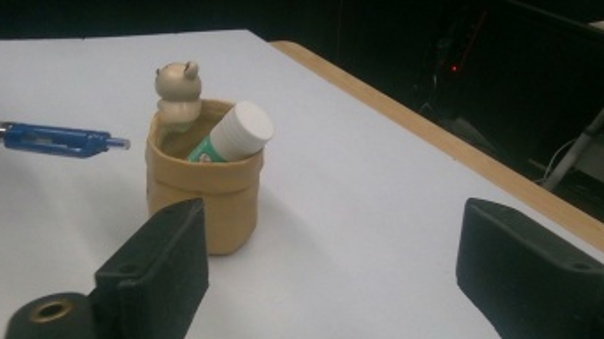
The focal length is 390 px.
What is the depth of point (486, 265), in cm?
8.3
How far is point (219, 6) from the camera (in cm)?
114.1
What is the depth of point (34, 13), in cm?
81.7
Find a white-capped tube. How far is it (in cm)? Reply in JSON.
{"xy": [230, 133], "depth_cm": 20.1}
